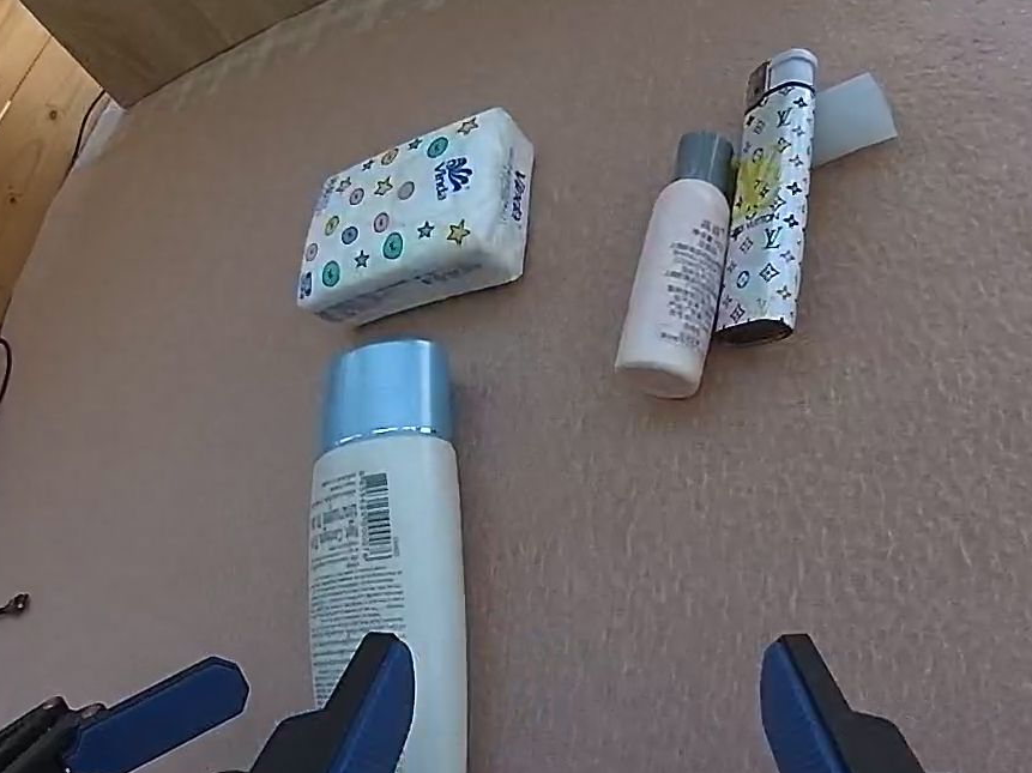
Measure how far the patterned tissue pack @ (416, 223) and the printed lighter @ (776, 137) are from each other.
103 millimeters
I need the width of the small pink bottle @ (683, 255).
I'd say 20 millimeters.
Calculate the distance from the blue cap @ (390, 386) to the small pink bottle @ (683, 255).
Roughly 83 millimeters in a straight line.
